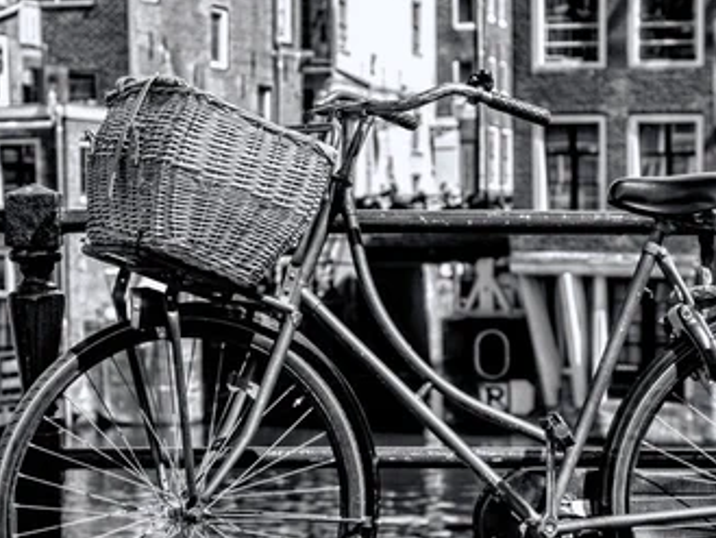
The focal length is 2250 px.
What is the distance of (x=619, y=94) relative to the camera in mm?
30094

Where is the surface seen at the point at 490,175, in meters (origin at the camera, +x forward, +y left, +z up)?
(42.34, -2.50, 1.76)

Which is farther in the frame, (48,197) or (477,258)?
(477,258)

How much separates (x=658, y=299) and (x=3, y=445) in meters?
1.10

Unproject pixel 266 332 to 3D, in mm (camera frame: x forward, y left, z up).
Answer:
(3120, 127, -87)

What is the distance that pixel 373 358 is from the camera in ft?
10.2

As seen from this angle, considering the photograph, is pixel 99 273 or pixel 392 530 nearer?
pixel 392 530

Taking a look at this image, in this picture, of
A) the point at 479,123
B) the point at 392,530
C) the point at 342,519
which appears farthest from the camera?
the point at 479,123

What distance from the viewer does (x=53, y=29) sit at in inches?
1328

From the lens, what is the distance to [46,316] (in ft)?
11.0

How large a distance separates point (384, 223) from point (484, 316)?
101 feet

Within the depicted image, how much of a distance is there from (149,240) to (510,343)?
30917mm

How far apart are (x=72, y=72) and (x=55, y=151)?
291cm

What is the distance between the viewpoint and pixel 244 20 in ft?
121

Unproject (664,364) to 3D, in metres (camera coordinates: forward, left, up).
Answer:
(3.12, -0.43, -0.13)

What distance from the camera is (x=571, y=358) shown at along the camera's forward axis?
102 feet

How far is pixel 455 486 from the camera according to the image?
29.0 metres

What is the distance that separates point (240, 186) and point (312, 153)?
12 centimetres

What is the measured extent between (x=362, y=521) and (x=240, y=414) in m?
0.23

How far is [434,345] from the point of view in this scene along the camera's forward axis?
3933 cm

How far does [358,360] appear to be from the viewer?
3.17 metres

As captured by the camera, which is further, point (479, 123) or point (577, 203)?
point (479, 123)

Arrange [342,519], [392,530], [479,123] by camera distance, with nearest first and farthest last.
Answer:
[342,519], [392,530], [479,123]
